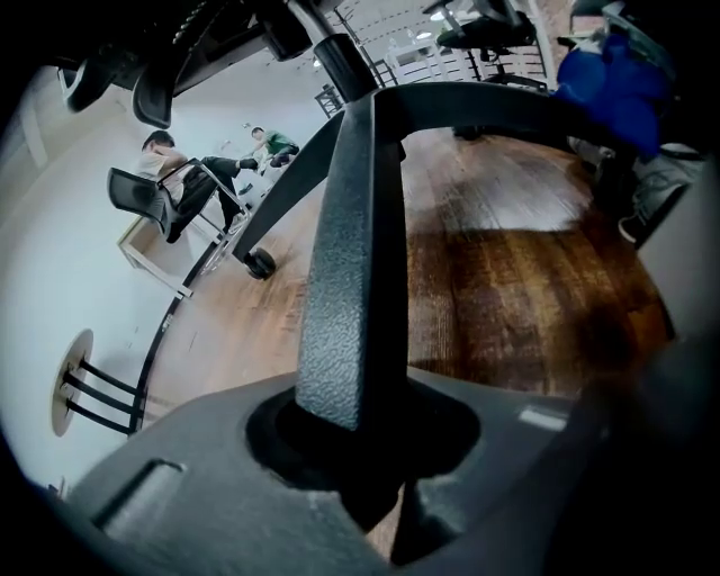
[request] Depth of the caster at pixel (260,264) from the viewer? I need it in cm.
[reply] 34.5 cm
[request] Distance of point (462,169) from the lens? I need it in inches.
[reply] 9.9 in
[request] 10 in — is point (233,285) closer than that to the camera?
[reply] no
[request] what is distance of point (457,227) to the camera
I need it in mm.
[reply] 188 mm
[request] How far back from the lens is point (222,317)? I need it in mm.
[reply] 397 mm
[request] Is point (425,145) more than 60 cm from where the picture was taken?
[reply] no
